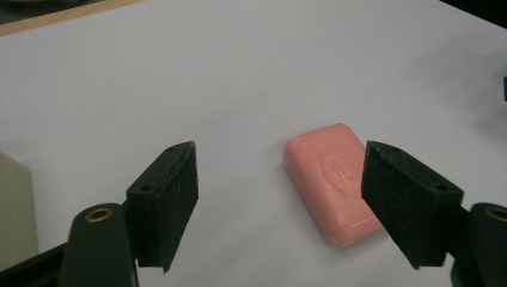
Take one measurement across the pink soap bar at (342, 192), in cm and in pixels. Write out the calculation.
Actual size ≈ 7.4 cm
Edges: (312, 132), (364, 236)
Size in the image = √((364 - 312)² + (236 - 132)²) = 116 px
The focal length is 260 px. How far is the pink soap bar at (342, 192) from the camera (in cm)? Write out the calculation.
Depth = focal length · actual size / size in the image = 260 · 7.4 / 116 = 16.6 cm
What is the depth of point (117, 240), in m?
0.057
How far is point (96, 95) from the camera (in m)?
0.236
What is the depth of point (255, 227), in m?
0.172
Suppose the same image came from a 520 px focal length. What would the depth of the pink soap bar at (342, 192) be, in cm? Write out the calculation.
Depth = focal length · actual size / size in the image = 520 · 7.4 / 116 = 33.2 cm
